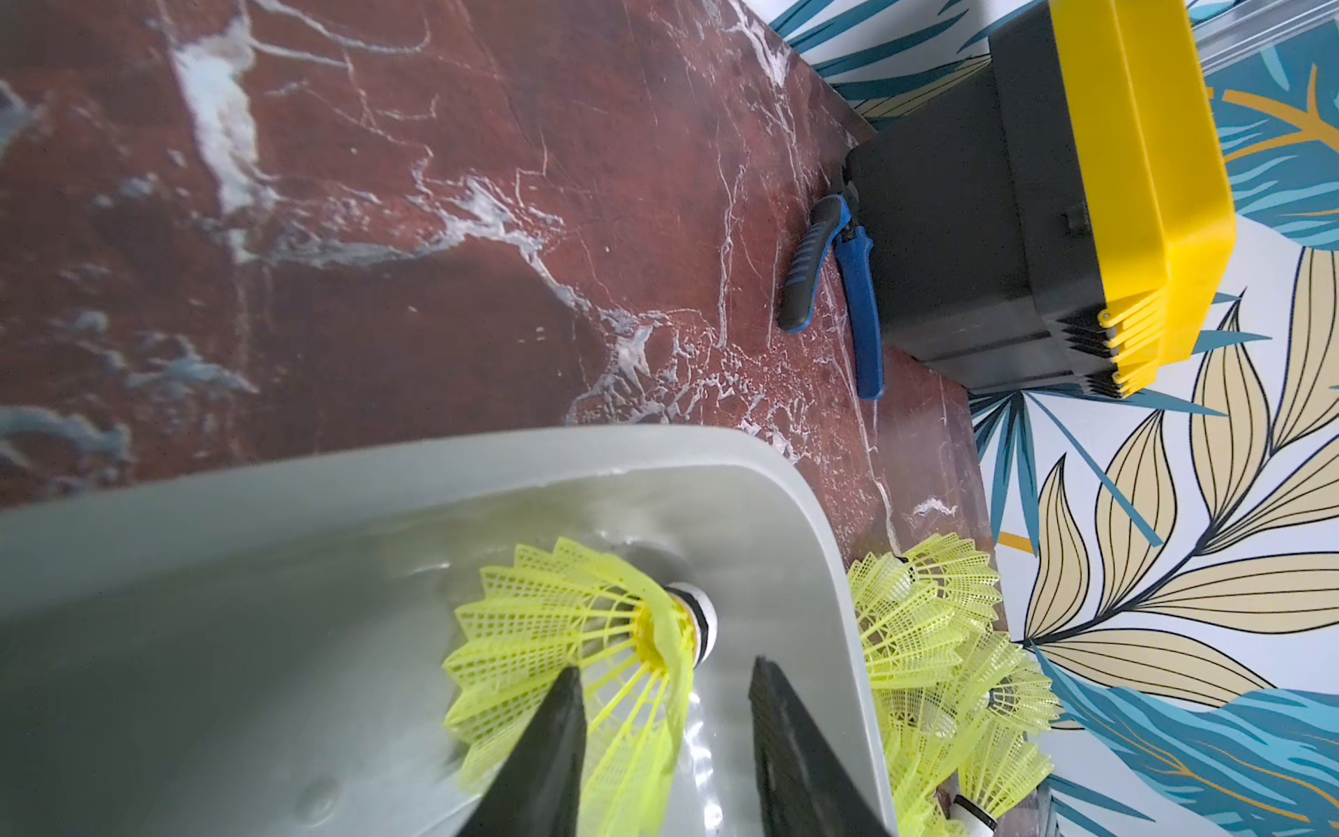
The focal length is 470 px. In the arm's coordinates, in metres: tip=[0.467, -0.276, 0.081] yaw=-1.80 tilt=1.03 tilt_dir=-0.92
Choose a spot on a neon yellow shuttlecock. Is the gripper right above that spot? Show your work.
Neon yellow shuttlecock: at (913, 632)
Going straight down, the gripper lands at: (535, 647)
Gap right in the picture ~ 0.176 m
Gap up in the picture ~ -0.012 m (measured in the arm's xy plane; from this camera angle, the point appears above the landing spot)
Picture right, in the arm's axes = (cos(yaw), sin(yaw)) = (cos(-1.80), sin(-1.80)) = (-0.227, -0.974)
Picture up, in the arm's axes = (-sin(yaw), cos(yaw)) = (0.974, -0.227)
Move = gap right * picture right + gap up * picture up = 0.176 * (-0.227, -0.974) + (-0.012) * (0.974, -0.227) = (-0.052, -0.169) m
Target = tip + move = (0.467, -0.276) + (-0.052, -0.169) = (0.415, -0.445) m
Distance to move = sqrt((-0.052)**2 + (-0.169)**2) = 0.177 m
Lined up (within 0.02 m)? 0.177 >= 0.02, so no
